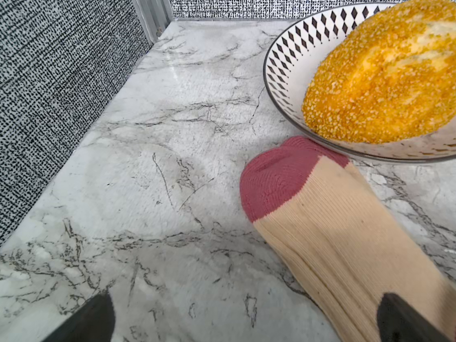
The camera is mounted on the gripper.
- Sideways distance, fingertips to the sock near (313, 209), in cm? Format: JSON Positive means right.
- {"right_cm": 4.5}
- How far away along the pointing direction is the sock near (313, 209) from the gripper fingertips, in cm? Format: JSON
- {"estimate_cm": 7.3}
